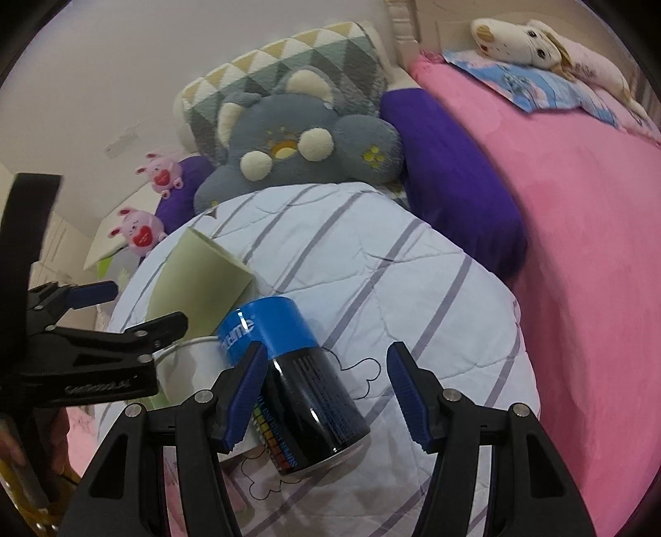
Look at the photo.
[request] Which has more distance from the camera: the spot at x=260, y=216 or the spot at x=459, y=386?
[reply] spot at x=260, y=216
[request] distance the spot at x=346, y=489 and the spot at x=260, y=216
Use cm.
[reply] 27.7
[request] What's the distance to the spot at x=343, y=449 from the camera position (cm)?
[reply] 11.4
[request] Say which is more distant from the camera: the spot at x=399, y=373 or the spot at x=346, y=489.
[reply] spot at x=346, y=489
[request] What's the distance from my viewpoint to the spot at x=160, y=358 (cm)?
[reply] 15.3
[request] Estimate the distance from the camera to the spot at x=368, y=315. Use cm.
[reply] 19.2
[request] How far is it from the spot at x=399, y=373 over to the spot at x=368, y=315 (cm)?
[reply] 9.4
